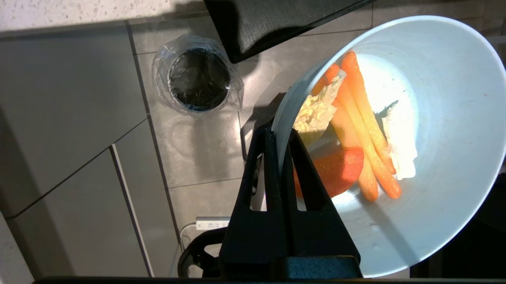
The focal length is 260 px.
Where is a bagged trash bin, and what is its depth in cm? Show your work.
Position in the image: (197, 80)
Opposite edges: (152, 81), (235, 68)
Apparent span = √((235 - 152)² + (81 - 68)²) = 84 px
Physical span ≈ 25.4 cm
Depth = focal length · physical span / apparent span = 260 · 25.4 / 84 = 78.6 cm
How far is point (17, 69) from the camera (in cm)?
40.3
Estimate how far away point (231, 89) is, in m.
0.80
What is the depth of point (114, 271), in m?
0.61
